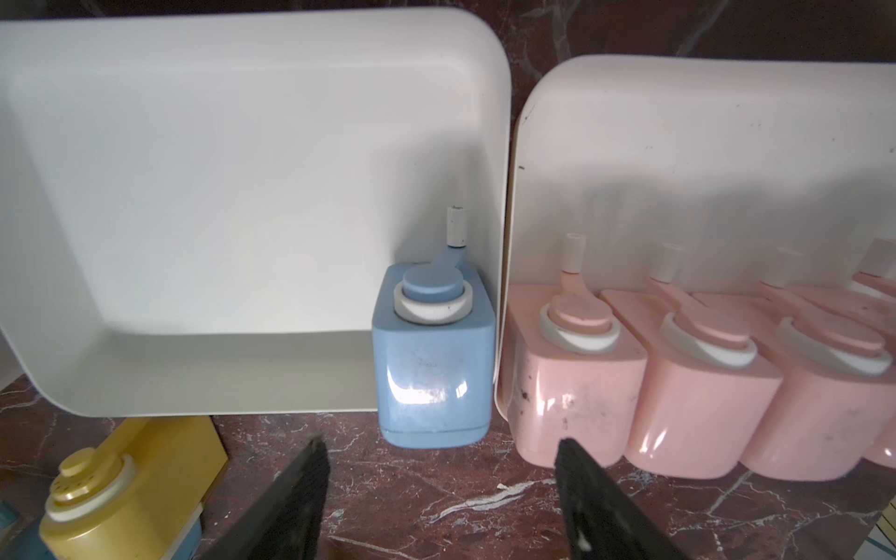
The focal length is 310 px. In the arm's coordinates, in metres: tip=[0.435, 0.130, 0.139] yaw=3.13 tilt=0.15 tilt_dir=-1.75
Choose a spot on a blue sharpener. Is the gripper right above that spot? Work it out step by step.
Blue sharpener: at (433, 372)
Going straight down, the gripper lands at: (440, 372)
Gap right in the picture ≈ -0.003 m
Gap up in the picture ≈ 0.000 m
Picture right, in the arm's axes = (cos(yaw), sin(yaw)) = (cos(3.13), sin(3.13)) = (-1.000, 0.012)
Picture up, in the arm's axes = (-sin(yaw), cos(yaw)) = (-0.012, -1.000)
Move = gap right × picture right + gap up × picture up = -0.003 × (-1.000, 0.012) + 0.000 × (-0.012, -1.000) = (0.003, 0.000) m
Goal = tip + move = (0.435, 0.130) + (0.003, 0.000) = (0.438, 0.130) m
Length of the move = √(0.003² + 0.000²) = 0.003 m
Lined up (within 0.02 m)? 0.003 < 0.02, so yes
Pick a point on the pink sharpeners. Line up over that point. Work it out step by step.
Pink sharpeners: at (572, 377)
Going straight down, the gripper lands at: (440, 372)
Gap right in the picture ≈ 0.058 m
Gap up in the picture ≈ -0.003 m
Picture right, in the arm's axes = (cos(yaw), sin(yaw)) = (cos(3.13), sin(3.13)) = (-1.000, 0.012)
Picture up, in the arm's axes = (-sin(yaw), cos(yaw)) = (-0.012, -1.000)
Move = gap right × picture right + gap up × picture up = 0.058 × (-1.000, 0.012) + (-0.003) × (-0.012, -1.000) = (-0.058, 0.004) m
Goal = tip + move = (0.435, 0.130) + (-0.058, 0.004) = (0.377, 0.134) m
Length of the move = √((-0.058)² + 0.004²) = 0.058 m
Lined up already (within 0.02 m)? 0.058 ≥ 0.02, so no
